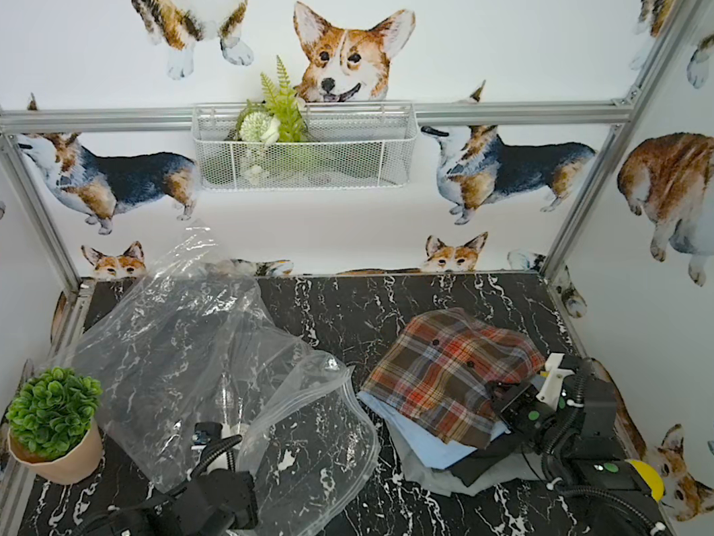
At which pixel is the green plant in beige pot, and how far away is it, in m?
(54, 433), 0.825 m
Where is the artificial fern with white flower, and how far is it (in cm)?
(279, 118), 83.3 cm
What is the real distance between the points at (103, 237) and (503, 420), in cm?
93.2
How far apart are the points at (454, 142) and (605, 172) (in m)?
0.320
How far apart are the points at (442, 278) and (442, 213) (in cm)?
17.2
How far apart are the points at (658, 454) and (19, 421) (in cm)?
113.6
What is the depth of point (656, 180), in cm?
93.2
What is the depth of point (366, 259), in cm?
126.0
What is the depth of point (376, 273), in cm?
129.0
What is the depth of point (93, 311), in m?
1.184
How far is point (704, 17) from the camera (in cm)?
80.8
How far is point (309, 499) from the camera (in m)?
0.889
